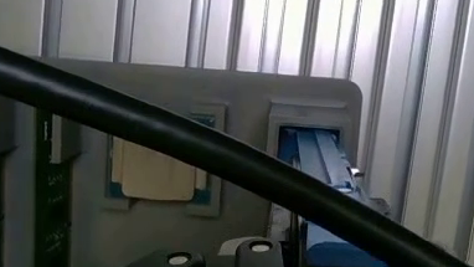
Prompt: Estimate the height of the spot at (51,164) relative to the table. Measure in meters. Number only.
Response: 0.025

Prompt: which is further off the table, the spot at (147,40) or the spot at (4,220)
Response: spot at (4,220)

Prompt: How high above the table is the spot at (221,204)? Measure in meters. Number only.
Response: 0.017

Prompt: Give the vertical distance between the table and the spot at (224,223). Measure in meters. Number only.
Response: 0.016

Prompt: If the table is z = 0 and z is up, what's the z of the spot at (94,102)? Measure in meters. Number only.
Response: 0.193

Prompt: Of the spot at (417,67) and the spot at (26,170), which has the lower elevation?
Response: spot at (417,67)

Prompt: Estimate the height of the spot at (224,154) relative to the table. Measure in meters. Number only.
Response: 0.189

